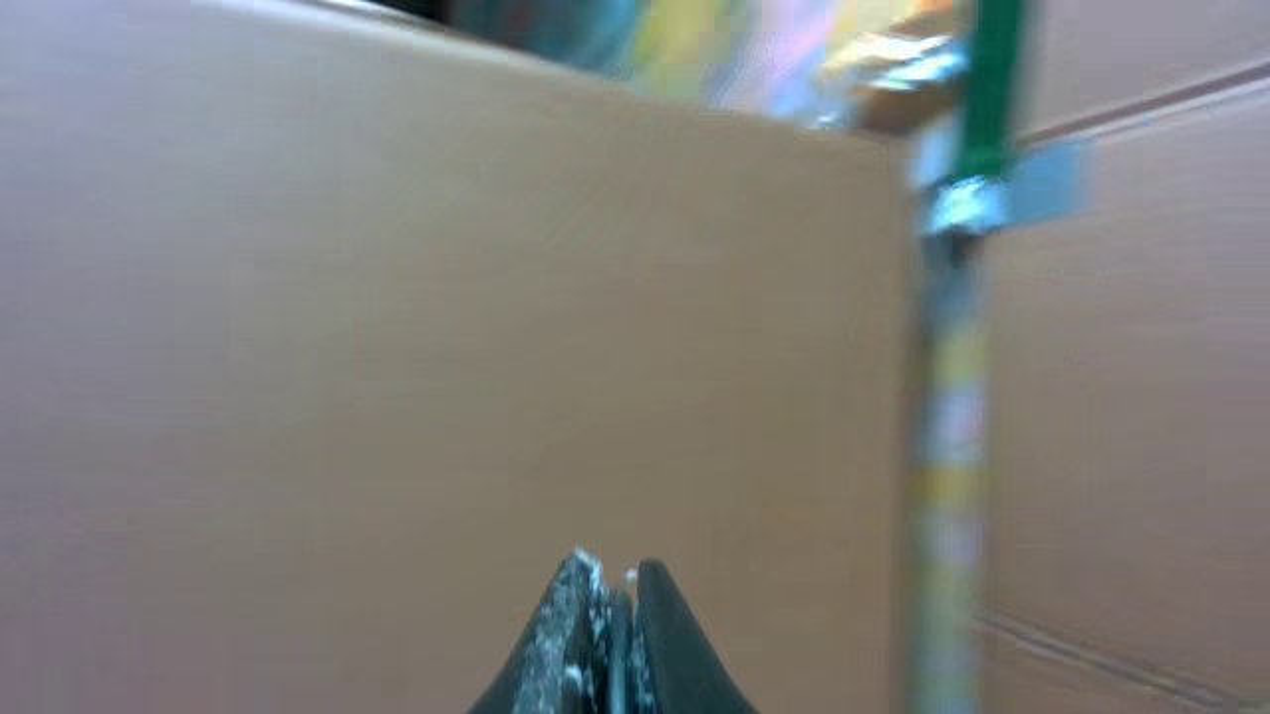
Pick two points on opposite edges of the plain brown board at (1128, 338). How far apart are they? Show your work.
Physical size ≈ 28.8 cm
Edge pixels: (1128, 127), (1128, 657)
Size in pixels = 657 - 127 = 530 px
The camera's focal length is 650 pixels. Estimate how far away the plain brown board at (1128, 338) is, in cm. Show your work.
Depth = focal length * physical size / size in pixels = 650 * 28.8 / 530 = 35.3 cm
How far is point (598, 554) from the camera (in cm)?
32.2
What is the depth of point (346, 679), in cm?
26.8
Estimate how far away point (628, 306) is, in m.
0.329
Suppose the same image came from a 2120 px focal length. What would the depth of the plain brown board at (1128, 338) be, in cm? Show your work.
Depth = focal length * physical size / size in pixels = 2120 * 28.8 / 530 = 115.2 cm
